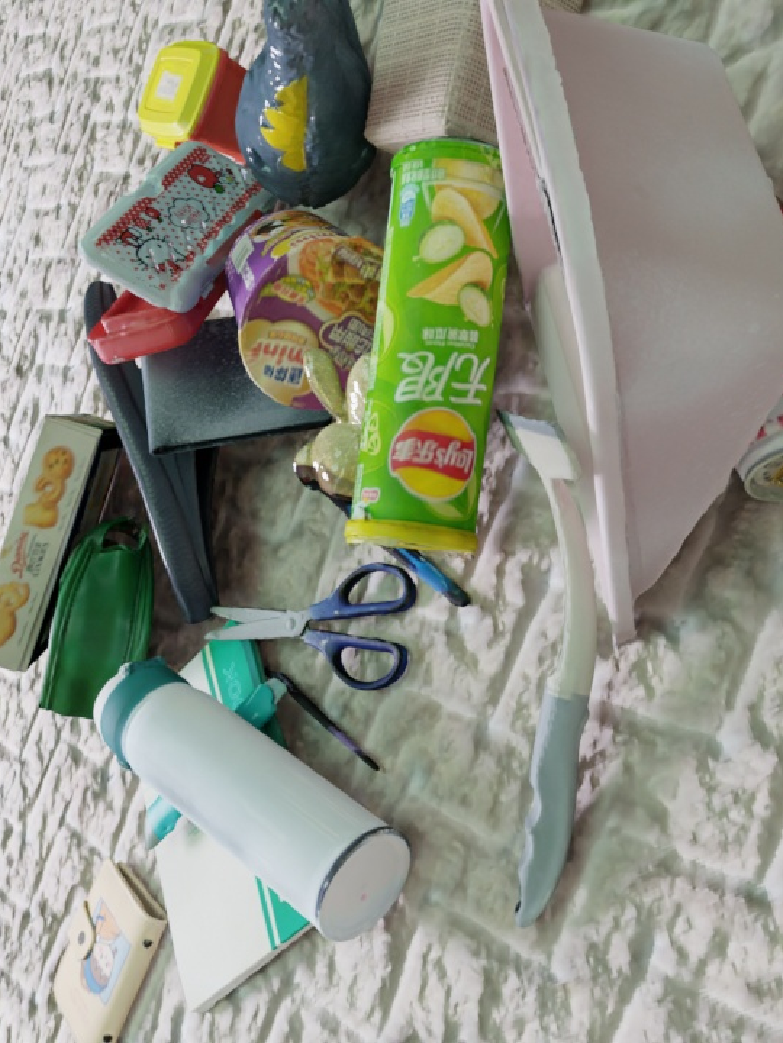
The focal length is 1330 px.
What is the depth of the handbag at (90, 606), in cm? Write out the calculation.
Edge pixels: (117, 518), (87, 718)
Real size across the view ≈ 14.4 cm
Size in the image = sqrt((117 - 87)^2 + (718 - 518)^2) = 202 px
Depth = focal length * real size / size in the image = 1330 * 14.4 / 202 = 94.8 cm
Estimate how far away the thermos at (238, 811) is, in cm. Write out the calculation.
Edge pixels: (112, 676), (391, 907)
Real size across the view ≈ 20.9 cm
Size in the image = sqrt((391 - 112)^2 + (907 - 676)^2) = 362 px
Depth = focal length * real size / size in the image = 1330 * 20.9 / 362 = 76.8 cm
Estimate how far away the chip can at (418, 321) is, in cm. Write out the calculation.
Edge pixels: (456, 139), (410, 548)
Real size across the view ≈ 22.1 cm
Size in the image = sqrt((456 - 410)^2 + (548 - 139)^2) = 412 px
Depth = focal length * real size / size in the image = 1330 * 22.1 / 412 = 71.3 cm
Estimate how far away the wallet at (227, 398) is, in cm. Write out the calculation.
Edge pixels: (151, 449), (330, 418)
Real size across the view ≈ 12.1 cm
Size in the image = sqrt((330 - 151)^2 + (449 - 418)^2) = 182 px
Depth = focal length * real size / size in the image = 1330 * 12.1 / 182 = 88.4 cm
